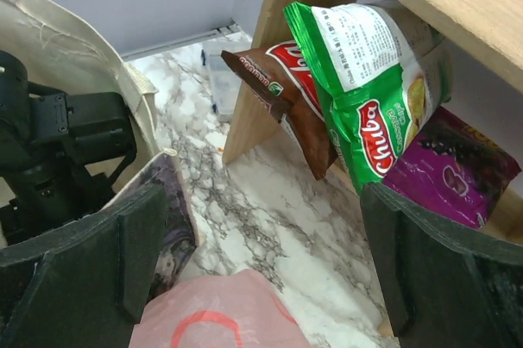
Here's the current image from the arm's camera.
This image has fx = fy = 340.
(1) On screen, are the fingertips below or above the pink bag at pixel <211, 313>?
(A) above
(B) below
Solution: (A)
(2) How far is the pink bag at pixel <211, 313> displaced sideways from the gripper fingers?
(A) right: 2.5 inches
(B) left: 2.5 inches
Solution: (B)
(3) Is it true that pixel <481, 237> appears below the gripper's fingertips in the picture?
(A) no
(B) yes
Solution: (B)
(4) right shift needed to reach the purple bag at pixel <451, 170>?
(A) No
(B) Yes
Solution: (B)
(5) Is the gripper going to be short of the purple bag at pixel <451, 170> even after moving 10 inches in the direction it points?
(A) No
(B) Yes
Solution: (A)
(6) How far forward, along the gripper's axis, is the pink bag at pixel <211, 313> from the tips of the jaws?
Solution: 0.5 inches
